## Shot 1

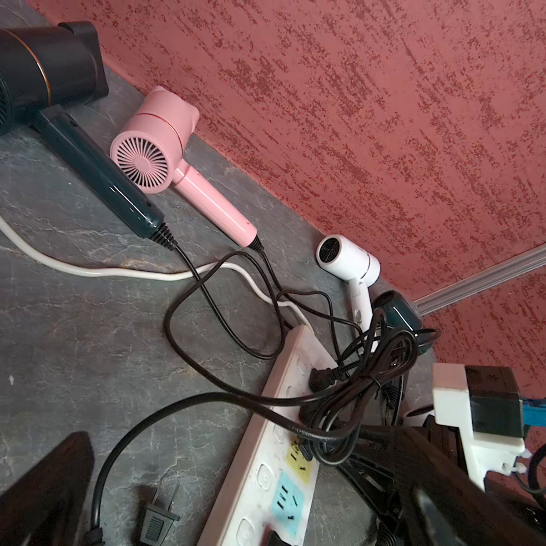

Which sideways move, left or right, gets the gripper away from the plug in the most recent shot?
right
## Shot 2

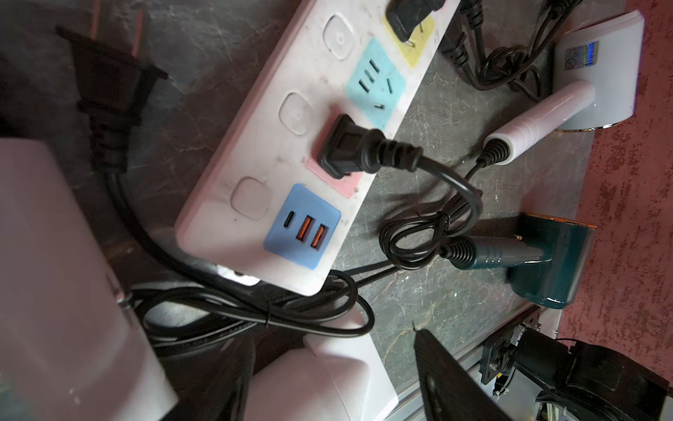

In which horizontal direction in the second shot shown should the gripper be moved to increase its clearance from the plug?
right
